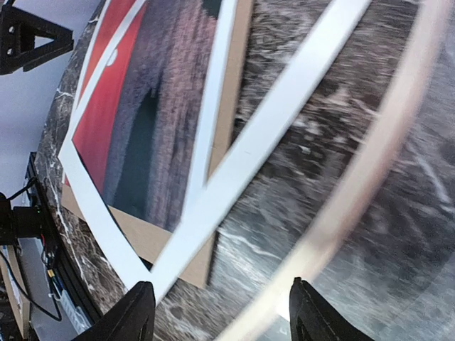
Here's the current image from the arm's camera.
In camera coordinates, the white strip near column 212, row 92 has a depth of 198 mm.
